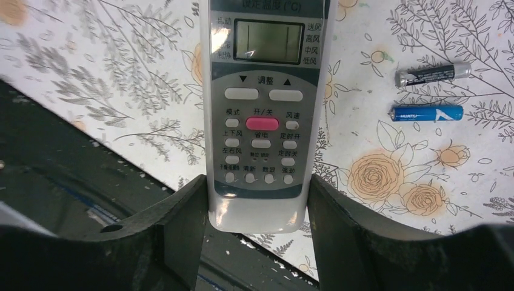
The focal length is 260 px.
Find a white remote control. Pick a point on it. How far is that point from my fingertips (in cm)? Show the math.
Where the fingertips would meet: pixel (258, 180), depth ~ 14.9 cm
White remote control: pixel (267, 40), depth ~ 10.0 cm
Ahead = object depth - fingertip depth = 10.0 - 14.9 = -4.9 cm
Right of the fingertips ~ 0.4 cm
Down from the fingertips ~ -5.9 cm
Distance = sqrt(ahead**2 + right**2 + down**2) = sqrt((-4.9)**2 + 0.4**2 + (-5.9)**2) = 7.7 cm
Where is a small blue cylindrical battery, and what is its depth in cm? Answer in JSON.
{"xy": [409, 113], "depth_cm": 17.5}
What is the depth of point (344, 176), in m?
0.20
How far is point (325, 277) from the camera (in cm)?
10.5
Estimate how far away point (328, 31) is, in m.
0.10
